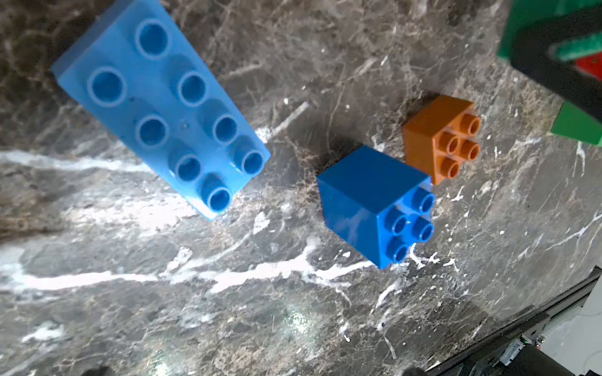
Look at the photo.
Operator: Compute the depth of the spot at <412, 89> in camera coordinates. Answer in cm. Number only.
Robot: 19.5
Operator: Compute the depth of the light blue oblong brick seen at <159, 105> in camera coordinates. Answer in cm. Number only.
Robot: 9.9
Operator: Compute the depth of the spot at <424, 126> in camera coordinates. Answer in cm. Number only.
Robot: 19.7
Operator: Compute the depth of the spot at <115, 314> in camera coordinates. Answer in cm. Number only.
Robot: 13.7
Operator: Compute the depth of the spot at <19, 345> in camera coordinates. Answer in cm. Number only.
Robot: 11.8
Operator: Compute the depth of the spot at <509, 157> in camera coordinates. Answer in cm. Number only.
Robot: 29.7
